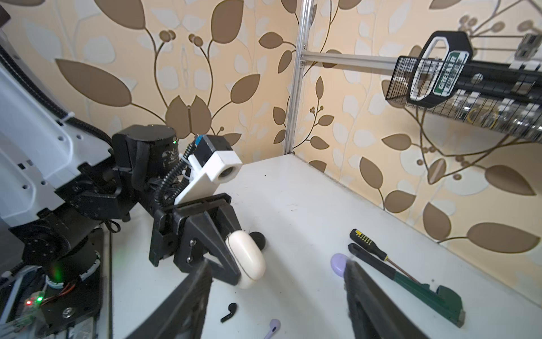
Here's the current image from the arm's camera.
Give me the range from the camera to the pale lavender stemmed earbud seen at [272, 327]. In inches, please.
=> approximately 12.6 inches
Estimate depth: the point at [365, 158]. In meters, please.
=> approximately 0.695 meters
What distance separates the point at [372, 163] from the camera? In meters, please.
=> approximately 0.677 meters
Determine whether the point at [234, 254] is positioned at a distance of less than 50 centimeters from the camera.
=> yes
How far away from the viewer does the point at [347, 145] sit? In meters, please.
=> approximately 0.744 meters
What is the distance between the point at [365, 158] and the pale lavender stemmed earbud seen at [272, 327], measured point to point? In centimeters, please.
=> approximately 56.9 centimeters
